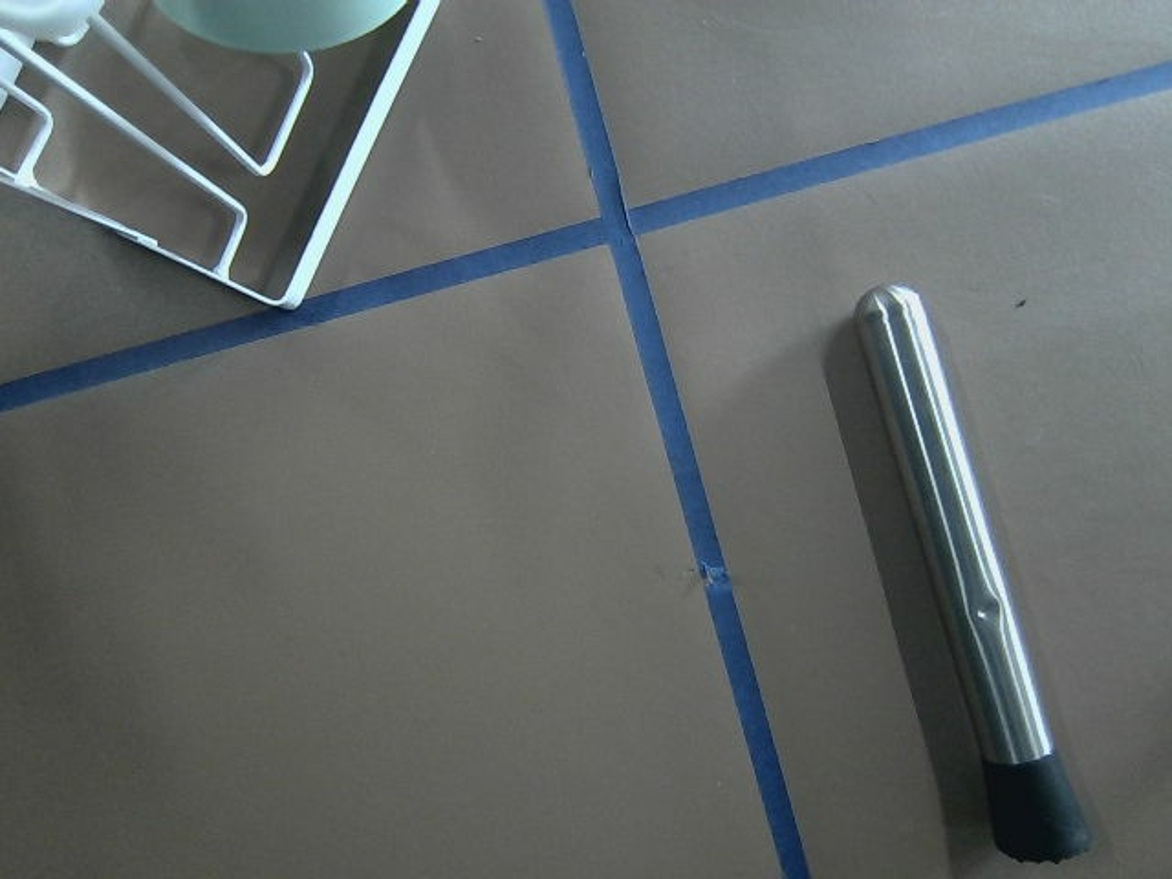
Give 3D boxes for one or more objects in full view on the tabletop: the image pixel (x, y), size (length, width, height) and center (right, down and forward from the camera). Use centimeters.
1. metal cocktail muddler: [1035, 812]; [20.4, 2.7, 2.5]; [13.2, 4.6, 30.3] cm

